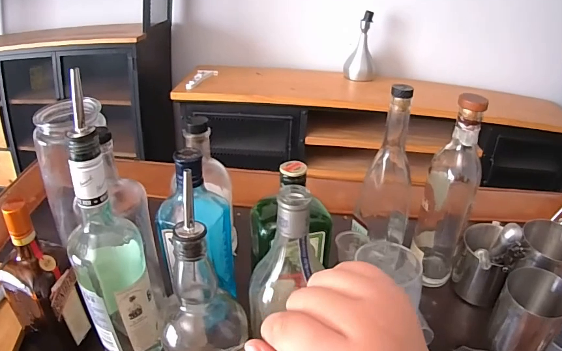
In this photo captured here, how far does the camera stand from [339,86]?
1.692m

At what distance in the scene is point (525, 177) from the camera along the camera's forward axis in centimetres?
161.2

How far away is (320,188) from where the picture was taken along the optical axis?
80.0 centimetres

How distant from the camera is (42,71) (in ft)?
5.401

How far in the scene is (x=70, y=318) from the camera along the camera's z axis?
41.6cm

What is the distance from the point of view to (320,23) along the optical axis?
5.431ft

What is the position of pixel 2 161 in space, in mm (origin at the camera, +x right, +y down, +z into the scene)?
(-1412, -64, 1655)

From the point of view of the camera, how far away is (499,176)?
5.213ft

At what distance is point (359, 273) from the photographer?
217 millimetres

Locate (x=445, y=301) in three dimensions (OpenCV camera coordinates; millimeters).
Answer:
(249, 197, 561)

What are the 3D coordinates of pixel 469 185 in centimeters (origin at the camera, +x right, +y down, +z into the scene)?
(25.4, 1.5, 50.1)

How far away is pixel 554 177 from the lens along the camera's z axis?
157.6cm
